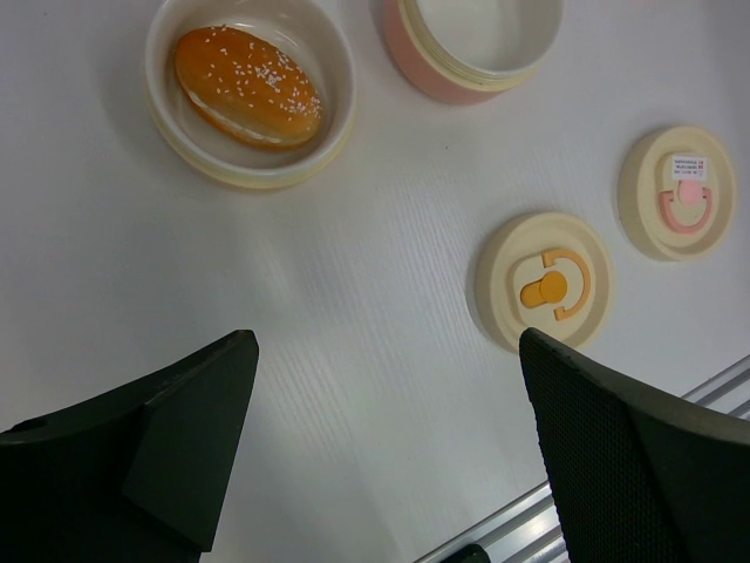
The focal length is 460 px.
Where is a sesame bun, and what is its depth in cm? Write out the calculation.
Pixel: (240, 82)
Endpoints: (222, 131), (271, 45)
Size in pixels = sqrt((271 - 222)**2 + (131 - 45)**2) = 99 px
Physical size ~ 5.3 cm
Depth = focal length * physical size / size in pixels = 460 * 5.3 / 99 = 24.6 cm
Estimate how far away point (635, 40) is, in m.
0.38
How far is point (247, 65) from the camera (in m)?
0.23
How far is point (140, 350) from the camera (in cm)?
27.8
